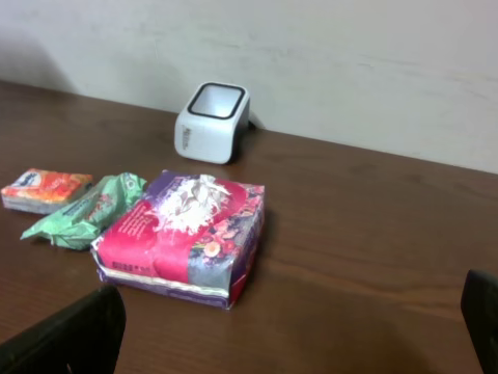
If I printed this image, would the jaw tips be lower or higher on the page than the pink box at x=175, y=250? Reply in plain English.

In the image, the jaw tips appear lower than the pink box at x=175, y=250.

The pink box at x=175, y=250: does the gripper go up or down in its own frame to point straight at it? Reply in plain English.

Go down.

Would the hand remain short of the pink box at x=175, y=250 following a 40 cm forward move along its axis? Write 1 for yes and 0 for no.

0

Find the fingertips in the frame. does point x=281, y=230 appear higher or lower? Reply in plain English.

Point x=281, y=230 is higher in the frame.

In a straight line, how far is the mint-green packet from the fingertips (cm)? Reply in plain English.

Something like 28.4 cm.

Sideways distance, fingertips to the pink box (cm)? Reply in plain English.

About 8.6 cm left, I think.

